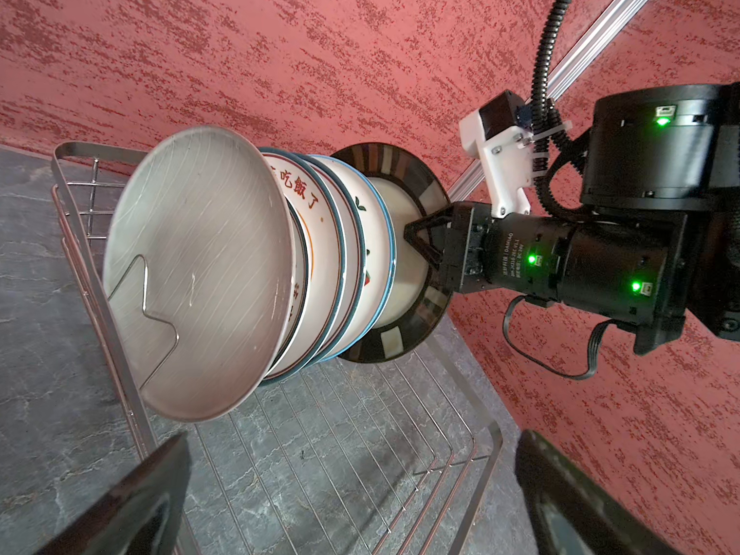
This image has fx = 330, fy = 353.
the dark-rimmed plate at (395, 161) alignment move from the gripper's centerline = 4.9 centimeters right, 2.2 centimeters up
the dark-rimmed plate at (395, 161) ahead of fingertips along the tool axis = 28.9 centimeters
